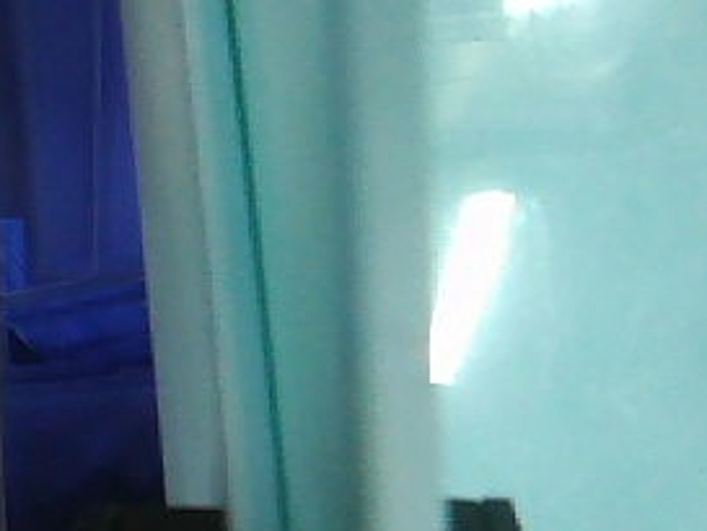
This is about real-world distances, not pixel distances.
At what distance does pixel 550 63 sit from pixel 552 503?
75 millimetres

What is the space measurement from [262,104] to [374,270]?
24 mm

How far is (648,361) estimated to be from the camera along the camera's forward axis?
0.222 m

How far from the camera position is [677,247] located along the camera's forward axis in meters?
0.218

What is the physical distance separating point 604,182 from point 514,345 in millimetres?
31

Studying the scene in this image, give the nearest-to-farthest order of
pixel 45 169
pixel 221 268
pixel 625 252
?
pixel 221 268 < pixel 625 252 < pixel 45 169

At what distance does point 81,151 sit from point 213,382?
39.7cm

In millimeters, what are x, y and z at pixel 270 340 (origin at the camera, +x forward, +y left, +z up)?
(96, 6, -6)

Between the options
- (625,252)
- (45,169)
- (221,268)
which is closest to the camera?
(221,268)

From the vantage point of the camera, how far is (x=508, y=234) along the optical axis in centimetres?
21.5

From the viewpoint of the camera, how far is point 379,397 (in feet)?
0.261

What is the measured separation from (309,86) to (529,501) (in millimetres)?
147

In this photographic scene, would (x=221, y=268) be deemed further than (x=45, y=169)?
No

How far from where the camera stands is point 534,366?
221mm

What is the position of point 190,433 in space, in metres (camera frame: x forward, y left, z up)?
(0.129, 0.017, -0.017)

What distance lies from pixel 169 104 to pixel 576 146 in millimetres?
106

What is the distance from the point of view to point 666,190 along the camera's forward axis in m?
0.216

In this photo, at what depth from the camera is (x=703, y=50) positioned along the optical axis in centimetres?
21.0

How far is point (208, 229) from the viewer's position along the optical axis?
103mm

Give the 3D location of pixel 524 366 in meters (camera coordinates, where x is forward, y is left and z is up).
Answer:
(0.221, -0.029, -0.017)

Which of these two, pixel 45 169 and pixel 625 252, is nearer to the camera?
pixel 625 252

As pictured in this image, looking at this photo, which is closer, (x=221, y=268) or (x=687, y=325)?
(x=221, y=268)

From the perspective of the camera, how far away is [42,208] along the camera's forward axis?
0.501 meters
